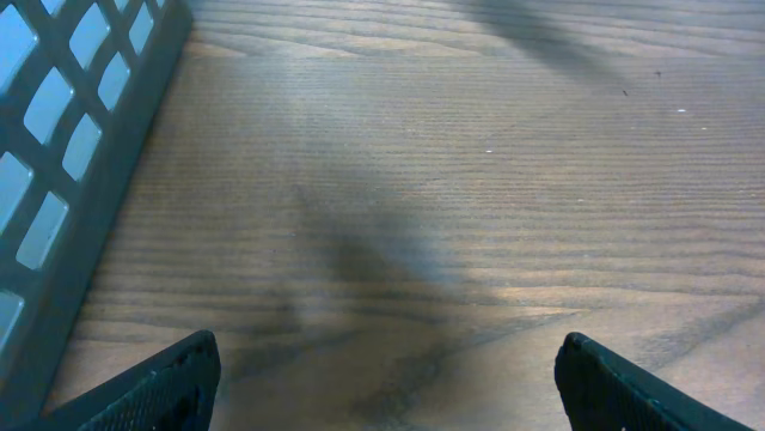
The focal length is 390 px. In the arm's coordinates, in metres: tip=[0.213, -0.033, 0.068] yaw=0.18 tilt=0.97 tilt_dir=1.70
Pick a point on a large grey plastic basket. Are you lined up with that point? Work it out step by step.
Large grey plastic basket: at (89, 49)
Going straight down, the gripper lands at: (367, 388)
Gap right in the image ≈ -0.112 m
Gap up in the image ≈ 0.109 m
Image right, in the arm's axes = (cos(yaw), sin(yaw)) = (cos(0.18), sin(0.18)) = (0.984, 0.179)
Image up, in the arm's axes = (-sin(yaw), cos(yaw)) = (-0.179, 0.984)
Move = gap right × image right + gap up × image up = -0.112 × (0.984, 0.179) + 0.109 × (-0.179, 0.984) = (-0.130, 0.087) m
New position = tip + move = (0.213, -0.033) + (-0.130, 0.087) = (0.083, 0.054) m
Length of the move = √((-0.130)² + 0.087²) = 0.156 m
Lined up (within 0.02 m)? 0.156 ≥ 0.02, so no
